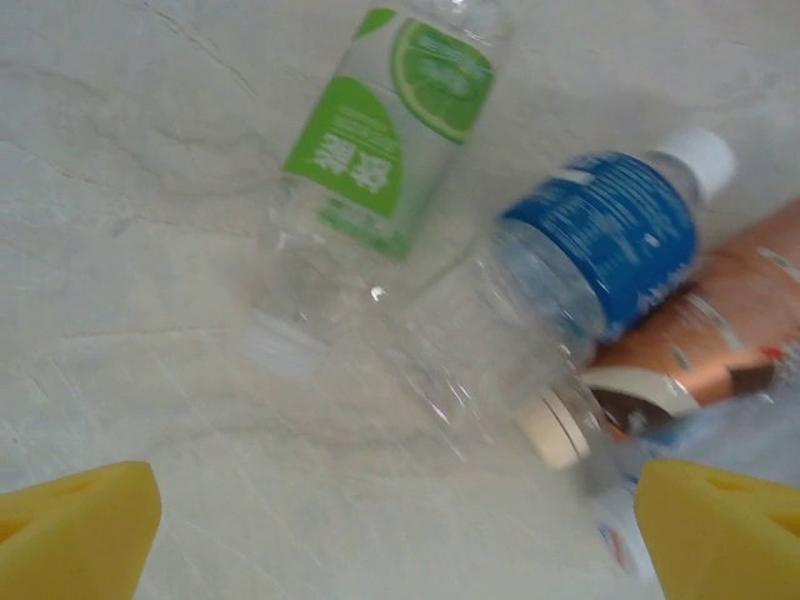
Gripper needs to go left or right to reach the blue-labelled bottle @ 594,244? right
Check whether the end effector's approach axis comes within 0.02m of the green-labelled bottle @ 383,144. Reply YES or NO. NO
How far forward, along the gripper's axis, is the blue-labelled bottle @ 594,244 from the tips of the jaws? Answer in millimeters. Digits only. 87
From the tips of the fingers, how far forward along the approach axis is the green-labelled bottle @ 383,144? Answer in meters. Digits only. 0.107
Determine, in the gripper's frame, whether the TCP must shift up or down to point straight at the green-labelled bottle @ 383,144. up
